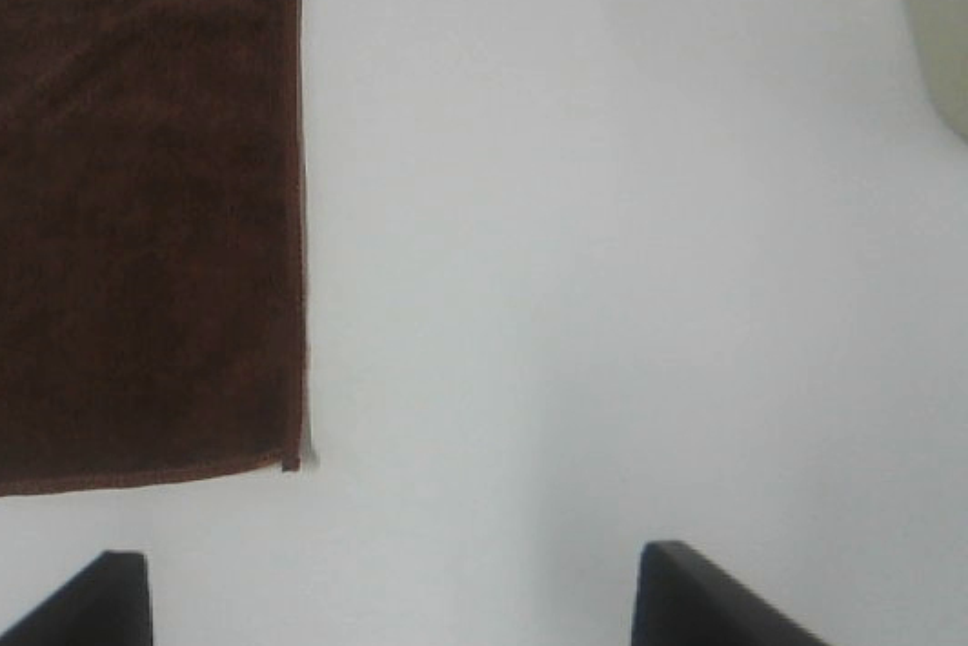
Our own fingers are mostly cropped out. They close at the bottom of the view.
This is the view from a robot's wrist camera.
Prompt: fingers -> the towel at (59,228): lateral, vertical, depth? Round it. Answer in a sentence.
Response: The move that takes the tool tip to the towel at (59,228), in its own frame, is 11cm to the left, 1cm up and 23cm forward.

